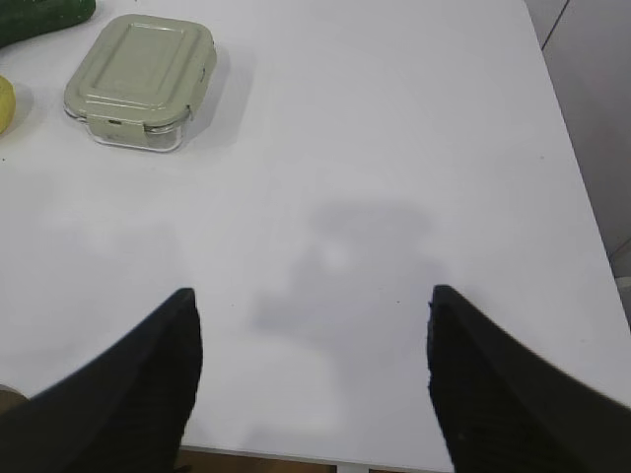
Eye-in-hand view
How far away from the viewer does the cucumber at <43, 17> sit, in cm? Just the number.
51

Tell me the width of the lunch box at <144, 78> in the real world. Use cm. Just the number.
11

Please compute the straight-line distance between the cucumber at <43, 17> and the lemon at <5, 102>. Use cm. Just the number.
14

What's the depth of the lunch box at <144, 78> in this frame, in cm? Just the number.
41

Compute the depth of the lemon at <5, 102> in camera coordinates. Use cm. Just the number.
42

